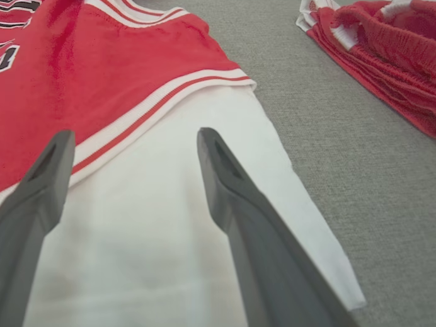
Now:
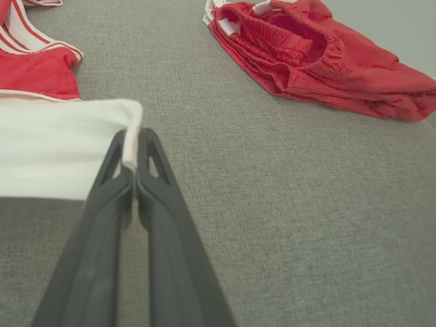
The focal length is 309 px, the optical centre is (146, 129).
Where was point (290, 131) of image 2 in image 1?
out of view
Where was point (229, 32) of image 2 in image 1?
[349, 44]
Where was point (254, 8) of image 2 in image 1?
[384, 10]
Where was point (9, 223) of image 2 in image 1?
out of view
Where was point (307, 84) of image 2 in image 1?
out of view
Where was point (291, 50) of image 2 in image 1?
out of view
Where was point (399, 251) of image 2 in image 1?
out of view
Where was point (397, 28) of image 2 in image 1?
out of view
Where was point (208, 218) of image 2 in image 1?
out of view
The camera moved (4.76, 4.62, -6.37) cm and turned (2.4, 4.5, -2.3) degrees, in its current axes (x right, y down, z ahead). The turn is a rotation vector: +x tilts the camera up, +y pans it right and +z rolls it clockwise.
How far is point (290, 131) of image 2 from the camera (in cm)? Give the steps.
In image 1: out of view, so can't triangulate
Depth by eye: about 22.3 cm
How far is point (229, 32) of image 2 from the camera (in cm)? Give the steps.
In image 1: (349, 44)
Lens distortion: small
Without the rotation = (349, 44) rotated by (-2.4, -4.5, 2.3) degrees = (317, 69)
Shift in x = 317 - 229 = 88 px
Pixels from centre = 317 - 146 = 171 px
Depth = (focal length * move right - pixels from centre * move ahead) / shift = (309 * 4.76 - 171 * (-6.37)) / 88 = (1470.84 - (-1089.27)) / 88 = 2560.11 / 88 = 29.1 cm
